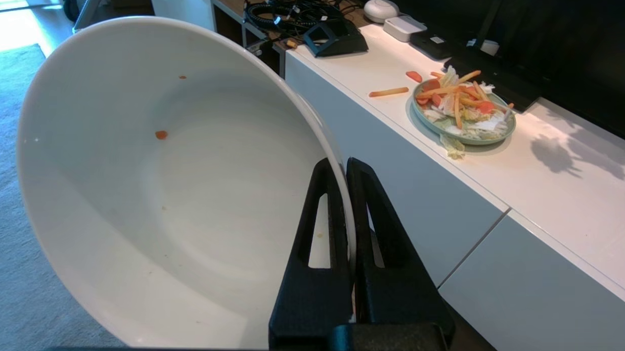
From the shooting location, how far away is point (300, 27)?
2.630 ft

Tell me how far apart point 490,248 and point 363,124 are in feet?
1.048

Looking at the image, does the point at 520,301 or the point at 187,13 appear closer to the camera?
the point at 520,301

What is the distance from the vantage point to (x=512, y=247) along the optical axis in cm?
50.2

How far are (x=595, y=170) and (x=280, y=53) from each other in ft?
2.218

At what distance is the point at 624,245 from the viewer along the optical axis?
18.28 inches

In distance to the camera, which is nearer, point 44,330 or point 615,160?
point 615,160

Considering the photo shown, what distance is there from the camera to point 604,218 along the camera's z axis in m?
0.496

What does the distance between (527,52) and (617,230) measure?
0.424 meters

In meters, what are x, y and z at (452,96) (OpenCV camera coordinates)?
(0.270, -0.152, 0.628)

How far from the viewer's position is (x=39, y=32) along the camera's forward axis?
5.033ft

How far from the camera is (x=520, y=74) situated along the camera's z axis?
0.725 m

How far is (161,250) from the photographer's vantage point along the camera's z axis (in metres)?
0.165

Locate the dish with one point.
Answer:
(170,188)

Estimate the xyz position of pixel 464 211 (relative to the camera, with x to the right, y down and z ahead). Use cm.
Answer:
(25.6, 6.1, 54.6)

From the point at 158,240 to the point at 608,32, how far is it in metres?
0.829

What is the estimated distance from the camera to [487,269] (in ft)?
1.848

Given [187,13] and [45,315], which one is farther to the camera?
[187,13]
